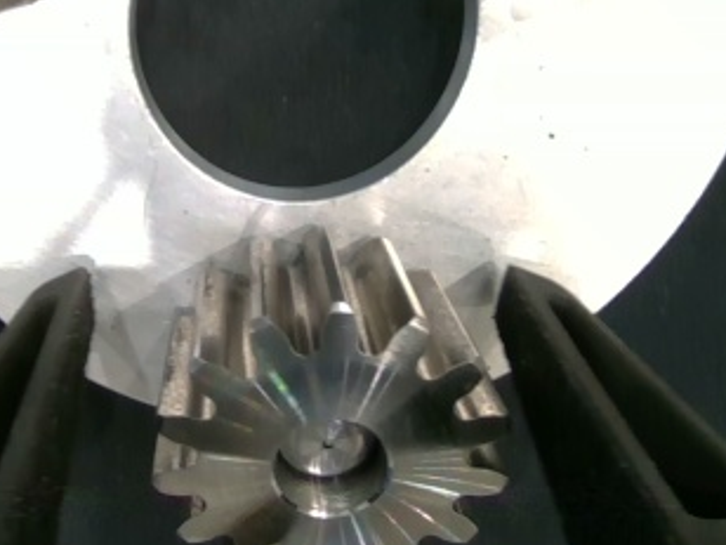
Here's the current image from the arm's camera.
So how far away from us is the silver disc plate seen at (3, 161) in this picture? Answer in centimetres.
about 11.6 centimetres
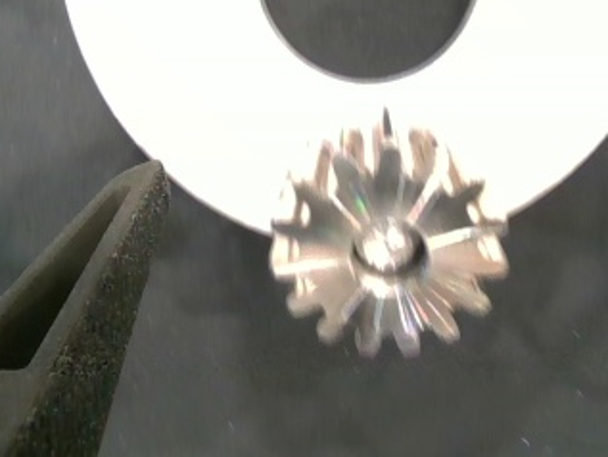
So how far away from us is the silver flared-tooth larger gear seen at (390, 256) in this picture? Answer in centimetres.
about 11.4 centimetres
